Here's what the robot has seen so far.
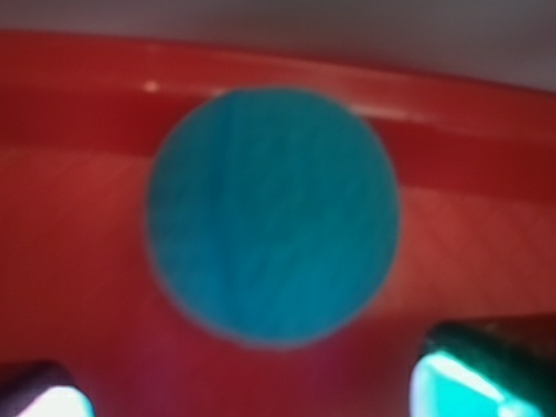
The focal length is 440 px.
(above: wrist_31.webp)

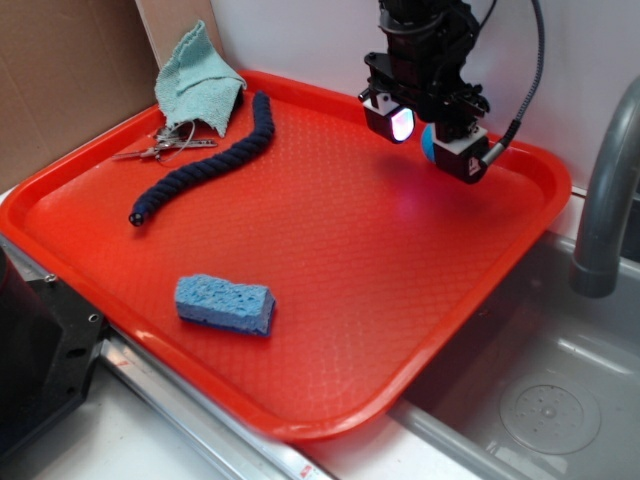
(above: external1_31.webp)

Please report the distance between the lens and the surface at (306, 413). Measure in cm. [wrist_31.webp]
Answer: 9.2 cm
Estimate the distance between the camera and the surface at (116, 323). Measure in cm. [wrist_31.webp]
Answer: 9.1 cm
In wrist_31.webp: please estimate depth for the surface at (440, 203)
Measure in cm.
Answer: 10.3 cm
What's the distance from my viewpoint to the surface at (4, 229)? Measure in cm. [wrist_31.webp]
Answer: 9.1 cm
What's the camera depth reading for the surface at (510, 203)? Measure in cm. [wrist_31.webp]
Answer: 10.5 cm
